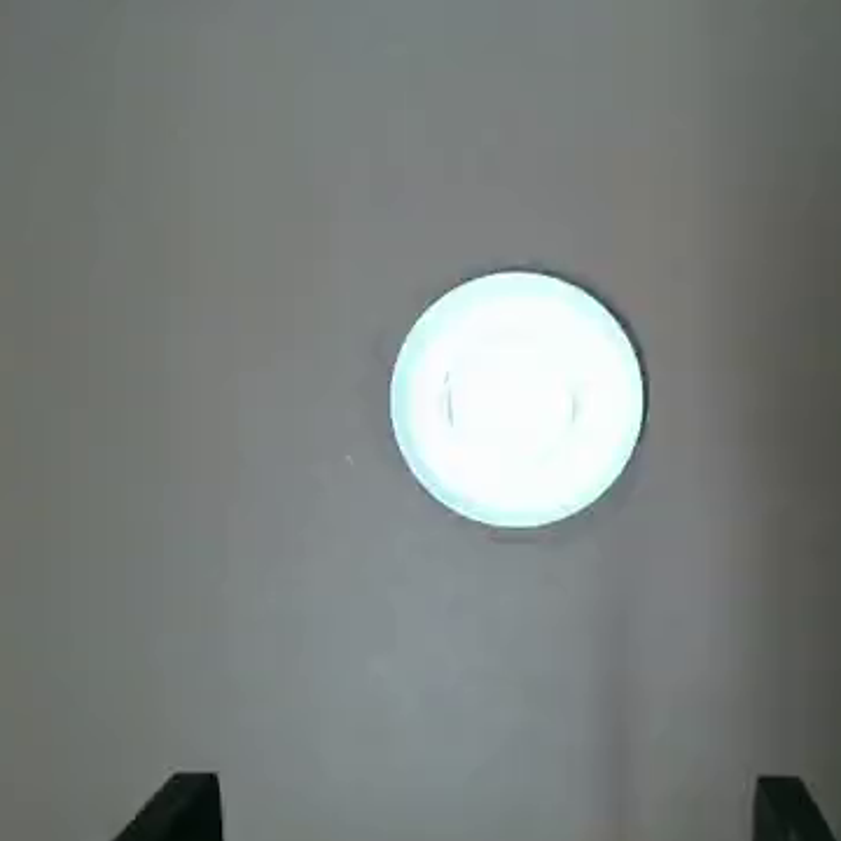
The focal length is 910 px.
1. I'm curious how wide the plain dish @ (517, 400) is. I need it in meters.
About 0.188 m.
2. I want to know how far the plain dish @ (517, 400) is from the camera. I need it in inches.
Close to 26.8 in.
